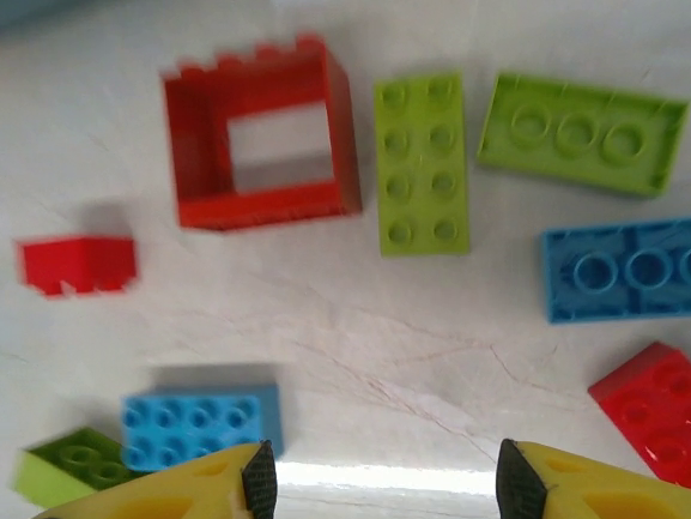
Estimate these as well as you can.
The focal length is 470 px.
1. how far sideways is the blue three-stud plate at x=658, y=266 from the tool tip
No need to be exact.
Right 9 cm
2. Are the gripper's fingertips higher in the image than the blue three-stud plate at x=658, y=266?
No
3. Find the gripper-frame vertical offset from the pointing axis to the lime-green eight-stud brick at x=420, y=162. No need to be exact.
Up 4 cm
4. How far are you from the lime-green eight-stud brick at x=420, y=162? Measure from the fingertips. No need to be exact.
Roughly 11 cm
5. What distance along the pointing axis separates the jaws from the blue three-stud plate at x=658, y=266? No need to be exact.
Roughly 7 cm
